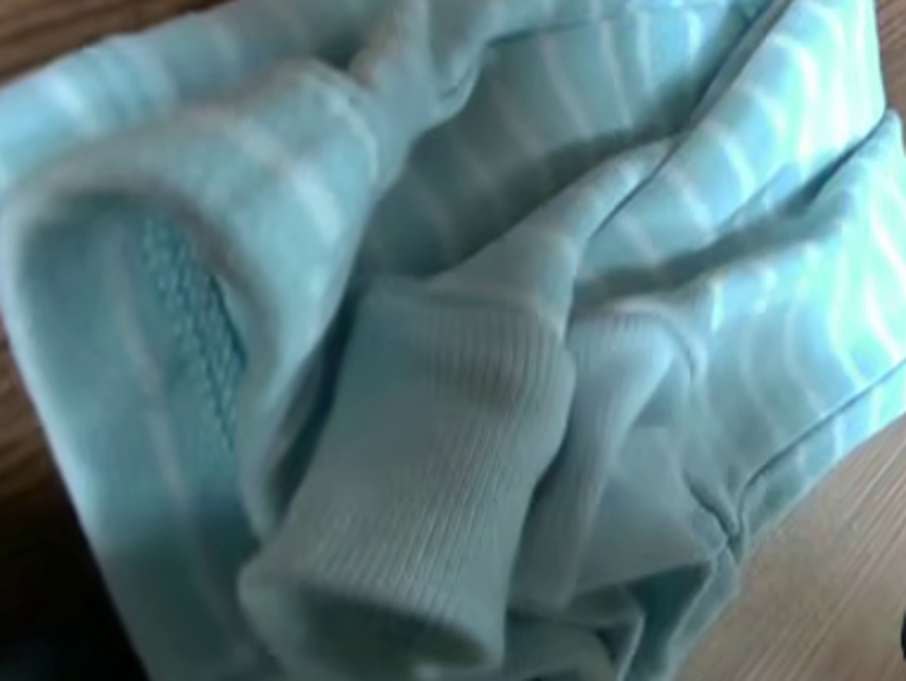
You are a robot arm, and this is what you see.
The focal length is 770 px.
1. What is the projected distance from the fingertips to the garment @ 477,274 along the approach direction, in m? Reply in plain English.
Along where the gripper points, the separation between its tips and the garment @ 477,274 is 0.010 m.
